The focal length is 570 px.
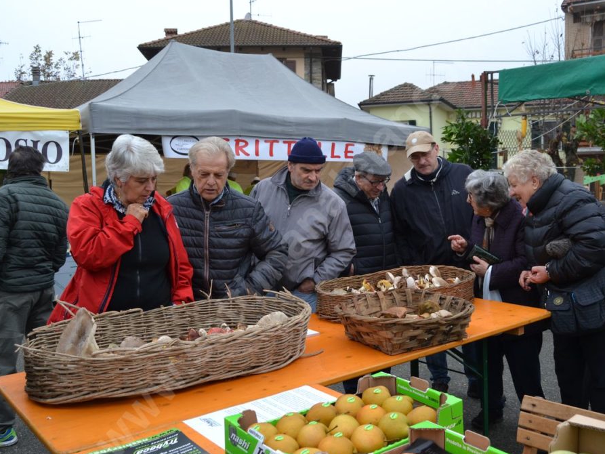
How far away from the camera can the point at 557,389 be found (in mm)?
4137

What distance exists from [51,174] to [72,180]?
388mm

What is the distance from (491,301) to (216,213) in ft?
5.28

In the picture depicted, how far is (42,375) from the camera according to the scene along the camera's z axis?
5.57ft

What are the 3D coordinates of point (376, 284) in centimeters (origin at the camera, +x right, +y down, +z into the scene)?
(40, 31, 305)

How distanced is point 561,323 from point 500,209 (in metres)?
0.73

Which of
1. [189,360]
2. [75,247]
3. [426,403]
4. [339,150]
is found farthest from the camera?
[339,150]

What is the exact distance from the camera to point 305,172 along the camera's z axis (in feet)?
9.73

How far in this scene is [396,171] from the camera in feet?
34.0

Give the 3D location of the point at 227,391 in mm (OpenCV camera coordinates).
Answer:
(-242, 530, 1837)

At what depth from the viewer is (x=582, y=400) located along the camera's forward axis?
2937mm

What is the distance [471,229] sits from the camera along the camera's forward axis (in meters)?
3.56

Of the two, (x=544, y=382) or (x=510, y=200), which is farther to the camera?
(x=544, y=382)

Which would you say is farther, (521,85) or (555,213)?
(521,85)

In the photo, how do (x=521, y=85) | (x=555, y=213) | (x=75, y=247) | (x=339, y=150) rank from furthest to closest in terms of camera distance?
(x=339, y=150), (x=521, y=85), (x=555, y=213), (x=75, y=247)

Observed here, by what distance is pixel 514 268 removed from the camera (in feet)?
10.0

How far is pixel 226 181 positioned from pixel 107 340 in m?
0.91

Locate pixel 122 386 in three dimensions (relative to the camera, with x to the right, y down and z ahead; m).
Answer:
(-0.53, 0.47, 1.70)

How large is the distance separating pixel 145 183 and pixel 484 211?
6.06ft

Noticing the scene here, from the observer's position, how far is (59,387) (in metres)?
1.68

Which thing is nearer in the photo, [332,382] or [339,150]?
[332,382]

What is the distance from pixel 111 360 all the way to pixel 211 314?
74 cm

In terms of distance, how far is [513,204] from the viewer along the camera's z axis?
3.14 m
